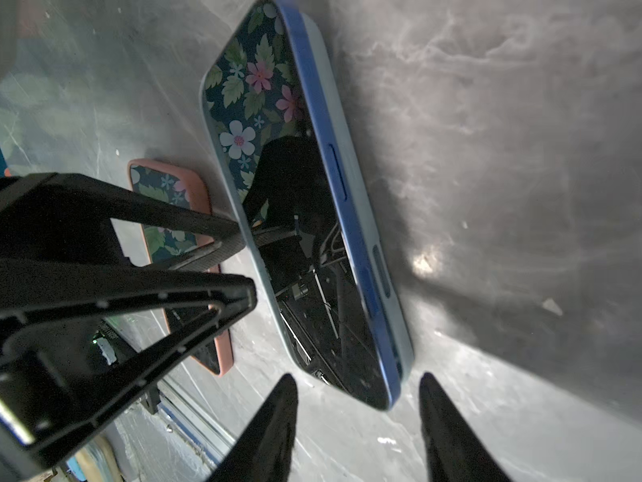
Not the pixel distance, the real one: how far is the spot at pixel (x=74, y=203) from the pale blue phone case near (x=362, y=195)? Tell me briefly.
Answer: Estimated: 12.6 cm.
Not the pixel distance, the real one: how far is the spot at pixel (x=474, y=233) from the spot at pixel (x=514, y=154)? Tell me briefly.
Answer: Estimated: 2.6 cm.
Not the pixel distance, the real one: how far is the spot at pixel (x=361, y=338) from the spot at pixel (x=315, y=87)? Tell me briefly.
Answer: Estimated: 8.7 cm.
